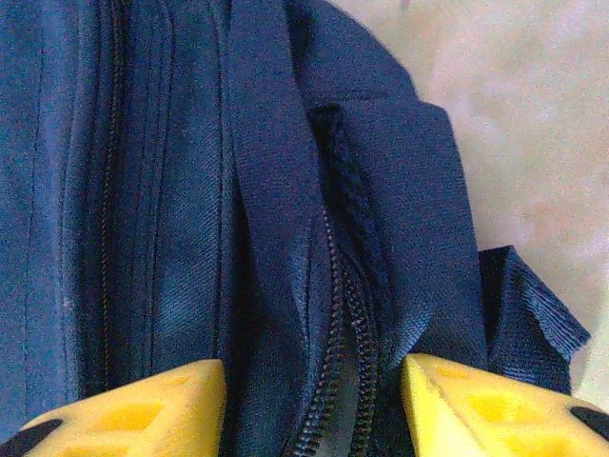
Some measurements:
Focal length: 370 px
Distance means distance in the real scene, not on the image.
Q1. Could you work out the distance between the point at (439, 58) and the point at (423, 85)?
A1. 0.9 centimetres

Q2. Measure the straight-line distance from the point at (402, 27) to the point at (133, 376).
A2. 13.7 centimetres

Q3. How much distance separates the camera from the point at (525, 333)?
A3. 9.1 centimetres

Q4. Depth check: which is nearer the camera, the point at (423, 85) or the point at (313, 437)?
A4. the point at (313, 437)

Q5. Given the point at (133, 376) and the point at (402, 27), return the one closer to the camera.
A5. the point at (133, 376)

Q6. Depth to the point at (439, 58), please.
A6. 11.9 centimetres

